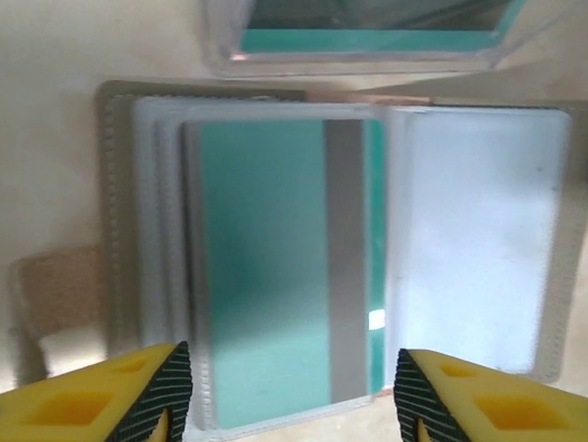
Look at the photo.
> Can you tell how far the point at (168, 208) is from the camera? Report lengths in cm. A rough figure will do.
11 centimetres.
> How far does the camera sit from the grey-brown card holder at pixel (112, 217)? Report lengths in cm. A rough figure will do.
12 centimetres.
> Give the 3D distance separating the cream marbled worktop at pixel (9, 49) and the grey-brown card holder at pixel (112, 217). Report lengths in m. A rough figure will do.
0.05 metres.
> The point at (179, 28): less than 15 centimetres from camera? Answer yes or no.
Yes.
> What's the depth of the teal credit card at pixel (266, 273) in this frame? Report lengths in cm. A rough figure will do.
13 centimetres.
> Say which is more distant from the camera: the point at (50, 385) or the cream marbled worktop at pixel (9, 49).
The cream marbled worktop at pixel (9, 49).
